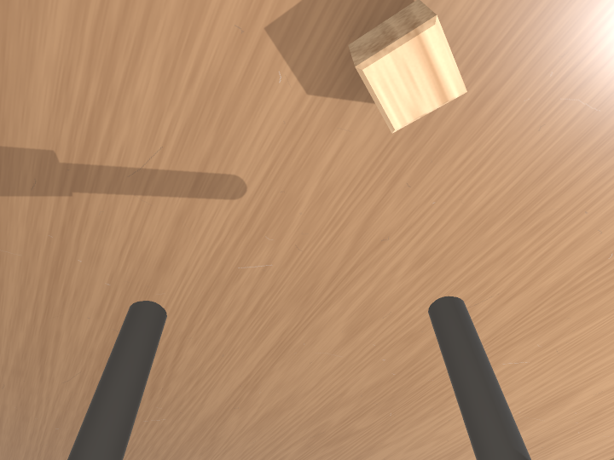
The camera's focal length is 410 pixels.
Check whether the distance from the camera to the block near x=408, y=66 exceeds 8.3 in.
Nope
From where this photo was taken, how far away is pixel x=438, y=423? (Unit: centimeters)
28.8
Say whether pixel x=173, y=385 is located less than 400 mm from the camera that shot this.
Yep
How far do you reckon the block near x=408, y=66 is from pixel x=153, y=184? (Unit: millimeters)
103
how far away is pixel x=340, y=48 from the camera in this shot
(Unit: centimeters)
12.7
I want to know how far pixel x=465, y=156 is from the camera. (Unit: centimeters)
15.2
